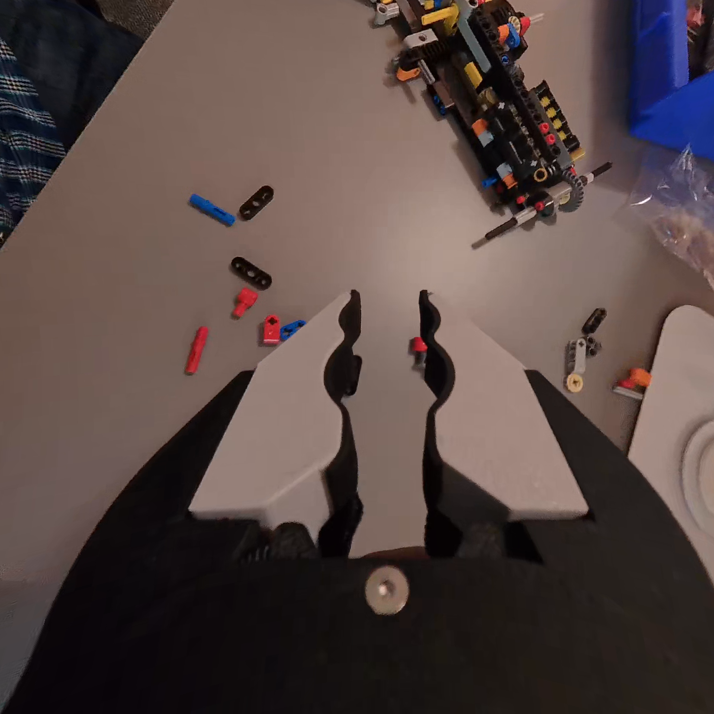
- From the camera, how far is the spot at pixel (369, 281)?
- Approximately 8.8 in.
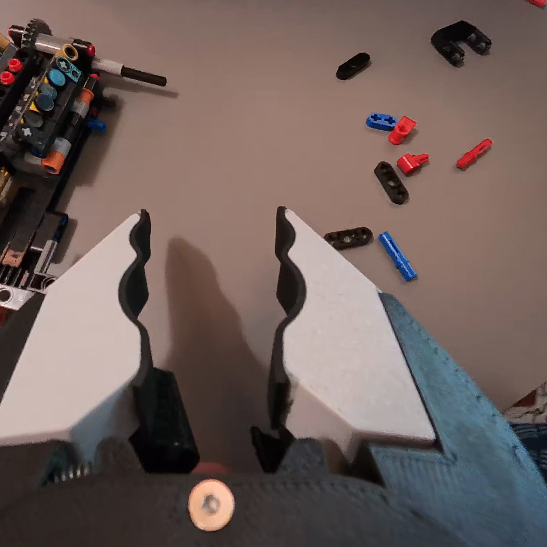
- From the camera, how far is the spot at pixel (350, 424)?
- Approximately 2.6 in.
